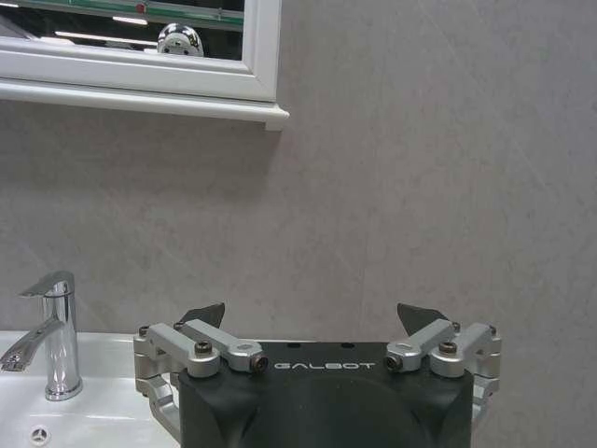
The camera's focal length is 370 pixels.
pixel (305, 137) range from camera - 611 mm
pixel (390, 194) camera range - 640 mm
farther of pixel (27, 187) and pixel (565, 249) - pixel (565, 249)
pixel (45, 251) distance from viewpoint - 600 mm
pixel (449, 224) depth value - 659 mm
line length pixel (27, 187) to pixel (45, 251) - 108 mm
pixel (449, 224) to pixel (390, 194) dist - 125 mm
